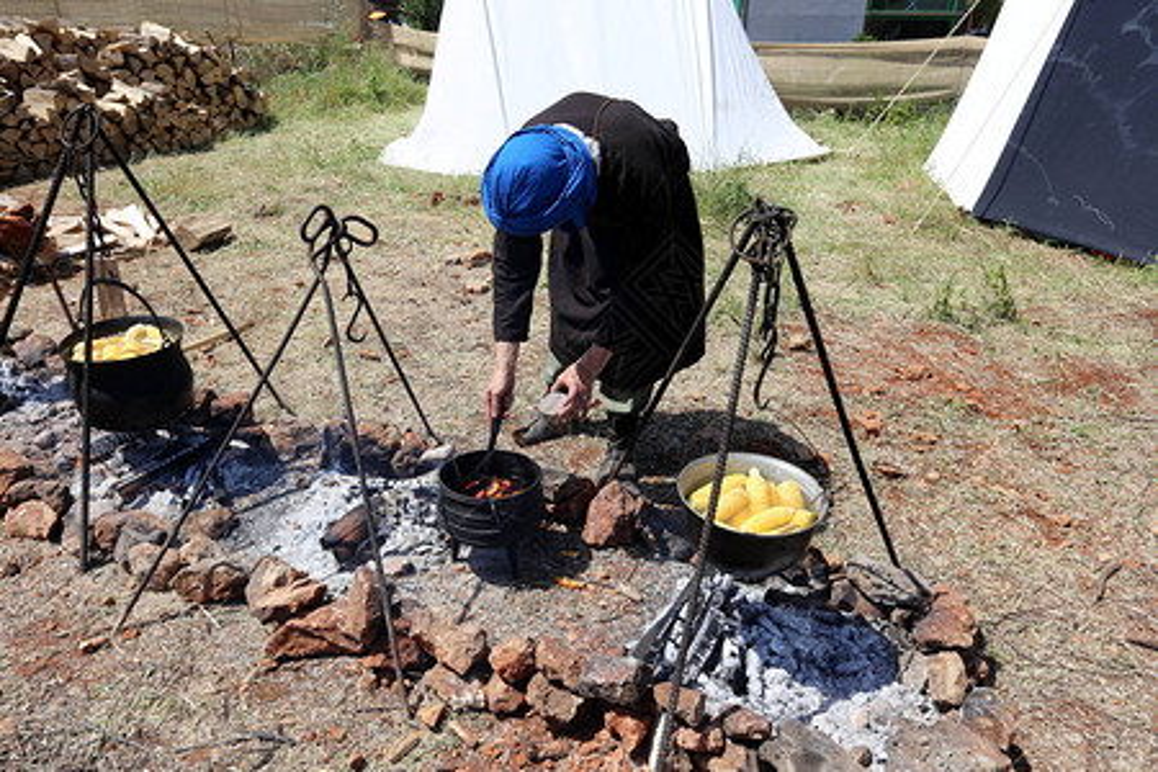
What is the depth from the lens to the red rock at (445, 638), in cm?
250.9
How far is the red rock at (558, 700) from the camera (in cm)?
234.8
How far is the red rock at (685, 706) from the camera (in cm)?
225.2
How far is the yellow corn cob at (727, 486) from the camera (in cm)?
251.3
